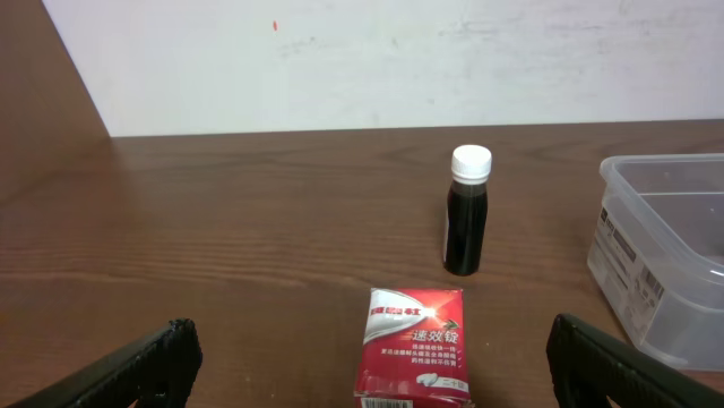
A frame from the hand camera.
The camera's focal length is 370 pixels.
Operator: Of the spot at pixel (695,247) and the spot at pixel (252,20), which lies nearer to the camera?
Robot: the spot at pixel (695,247)
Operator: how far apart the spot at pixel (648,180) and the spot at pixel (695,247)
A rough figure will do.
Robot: 97mm
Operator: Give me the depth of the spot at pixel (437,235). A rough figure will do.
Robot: 378mm
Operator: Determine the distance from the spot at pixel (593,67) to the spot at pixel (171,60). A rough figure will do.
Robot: 625mm
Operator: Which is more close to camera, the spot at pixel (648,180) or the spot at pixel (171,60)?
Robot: the spot at pixel (648,180)
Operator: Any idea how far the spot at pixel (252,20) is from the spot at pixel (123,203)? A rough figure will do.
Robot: 304mm
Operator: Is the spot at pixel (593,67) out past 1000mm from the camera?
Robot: nope
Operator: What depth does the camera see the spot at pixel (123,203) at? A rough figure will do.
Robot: 467mm
